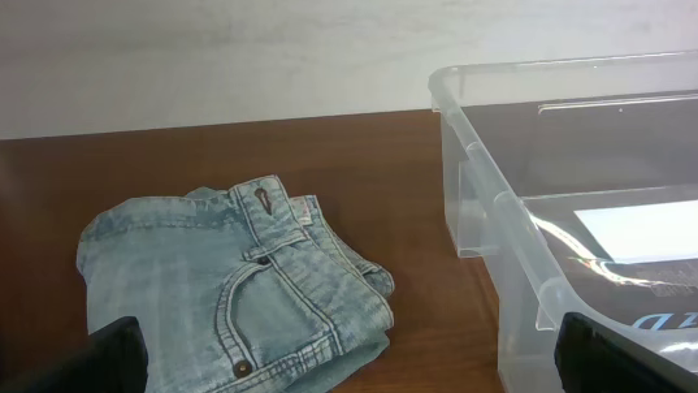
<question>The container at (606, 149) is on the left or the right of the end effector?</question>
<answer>right</answer>
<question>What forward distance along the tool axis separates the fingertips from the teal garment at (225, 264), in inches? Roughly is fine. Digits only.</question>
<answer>7</answer>
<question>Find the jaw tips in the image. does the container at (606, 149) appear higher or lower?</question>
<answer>higher</answer>
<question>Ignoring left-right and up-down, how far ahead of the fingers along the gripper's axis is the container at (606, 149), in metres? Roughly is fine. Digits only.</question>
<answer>0.29</answer>
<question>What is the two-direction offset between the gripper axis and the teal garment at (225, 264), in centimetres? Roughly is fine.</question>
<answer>left: 10, down: 12</answer>
